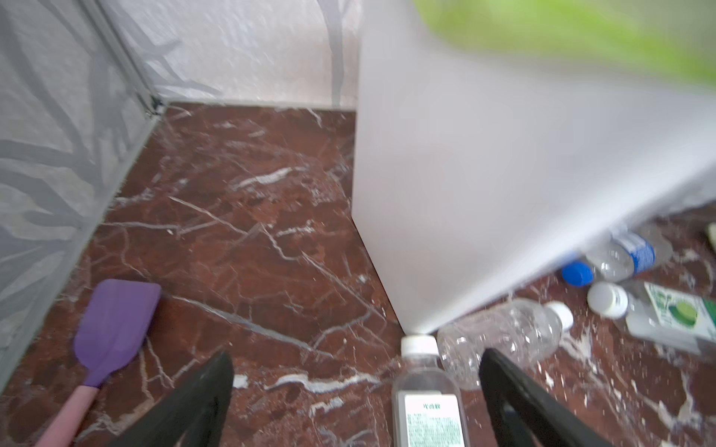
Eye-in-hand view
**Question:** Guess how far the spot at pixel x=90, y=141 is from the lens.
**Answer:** ~417 millimeters

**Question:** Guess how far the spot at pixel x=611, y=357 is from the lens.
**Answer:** ~319 millimeters

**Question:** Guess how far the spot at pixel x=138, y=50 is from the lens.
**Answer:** ~466 millimeters

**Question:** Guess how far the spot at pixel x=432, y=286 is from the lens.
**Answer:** ~208 millimeters

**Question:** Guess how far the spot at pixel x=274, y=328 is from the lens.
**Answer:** ~301 millimeters

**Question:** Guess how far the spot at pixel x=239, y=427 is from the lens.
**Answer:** ~251 millimeters

